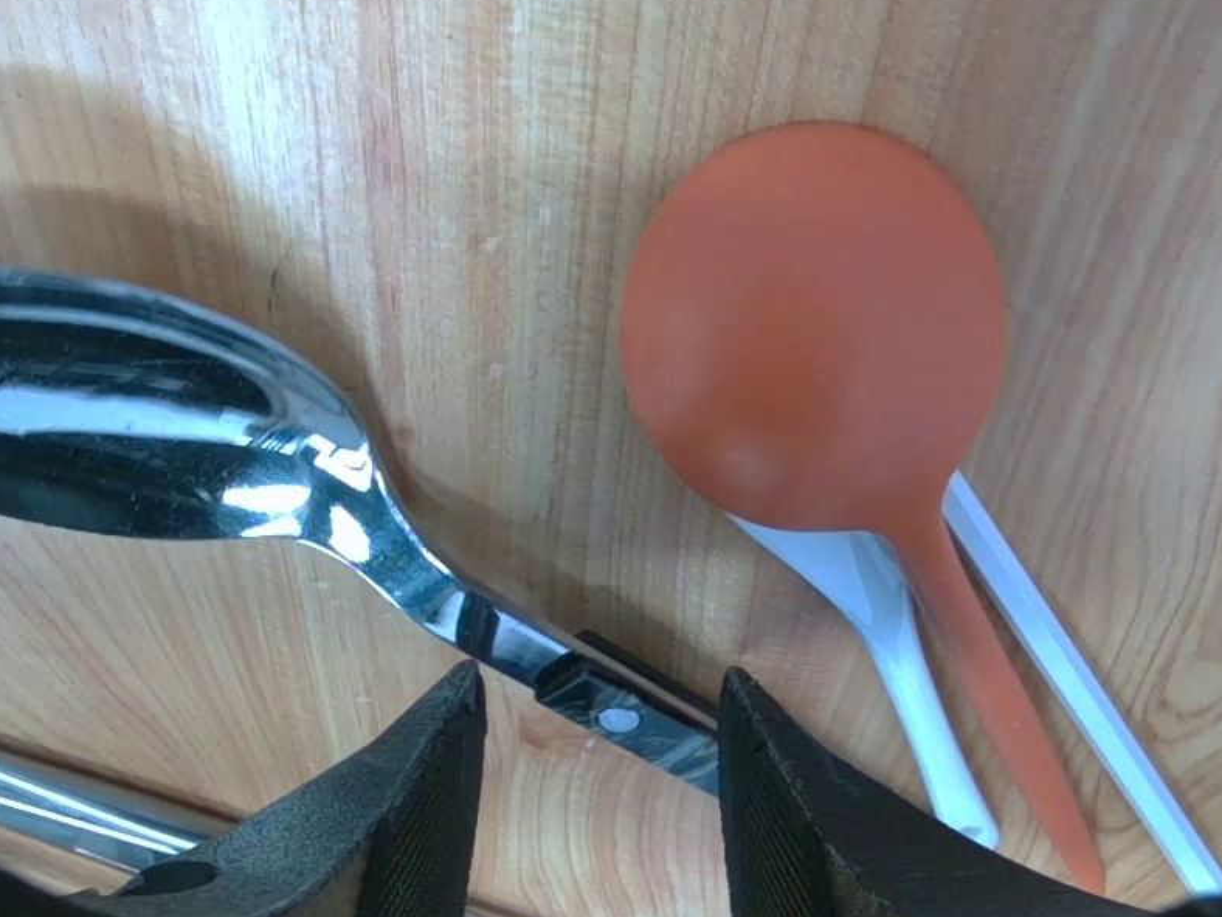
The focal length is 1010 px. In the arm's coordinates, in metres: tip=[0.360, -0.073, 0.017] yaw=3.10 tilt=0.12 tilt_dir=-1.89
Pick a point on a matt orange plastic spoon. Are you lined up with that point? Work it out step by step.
Matt orange plastic spoon: pixel (813, 289)
Spot straight below the gripper: (598, 677)
Gap right in the picture ≈ 0.022 m
Gap up in the picture ≈ 0.064 m
Picture right, in the arm's axes = (cos(yaw), sin(yaw)) = (cos(3.10), sin(3.10)) = (-0.999, 0.042)
Picture up, in the arm's axes = (-sin(yaw), cos(yaw)) = (-0.042, -0.999)
Move = gap right × picture right + gap up × picture up = 0.022 × (-0.999, 0.042) + 0.064 × (-0.042, -0.999) = (-0.025, -0.063) m
Goal = tip + move = (0.360, -0.073) + (-0.025, -0.063) = (0.335, -0.136) m
Length of the move = √((-0.025)² + (-0.063)²) = 0.068 m
Lined up (within 0.02 m)? 0.068 ≥ 0.02, so no
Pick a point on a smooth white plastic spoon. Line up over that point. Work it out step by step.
Smooth white plastic spoon: pixel (847, 565)
Spot straight below the gripper: (598, 677)
Gap right in the picture ≈ 0.034 m
Gap up in the picture ≈ 0.022 m
Picture right, in the arm's axes = (cos(yaw), sin(yaw)) = (cos(3.10), sin(3.10)) = (-0.999, 0.042)
Picture up, in the arm's axes = (-sin(yaw), cos(yaw)) = (-0.042, -0.999)
Move = gap right × picture right + gap up × picture up = 0.034 × (-0.999, 0.042) + 0.022 × (-0.042, -0.999) = (-0.035, -0.021) m
Goal = tip + move = (0.360, -0.073) + (-0.035, -0.021) = (0.325, -0.094) m
Length of the move = √((-0.035)² + (-0.021)²) = 0.041 m
Lined up already (within 0.02 m)? 0.041 ≥ 0.02, so no
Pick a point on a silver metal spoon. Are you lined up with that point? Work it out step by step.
Silver metal spoon: pixel (69, 402)
Spot straight below the gripper: (598, 677)
Gap right in the picture ≈ -0.057 m
Gap up in the picture ≈ 0.053 m
Picture right, in the arm's axes = (cos(yaw), sin(yaw)) = (cos(3.10), sin(3.10)) = (-0.999, 0.042)
Picture up, in the arm's axes = (-sin(yaw), cos(yaw)) = (-0.042, -0.999)
Move = gap right × picture right + gap up × picture up = -0.057 × (-0.999, 0.042) + 0.053 × (-0.042, -0.999) = (0.055, -0.055) m
Goal = tip + move = (0.360, -0.073) + (0.055, -0.055) = (0.415, -0.128) m
Length of the move = √(0.055² + (-0.055)²) = 0.078 m
Lined up (within 0.02 m)? 0.078 ≥ 0.02, so no
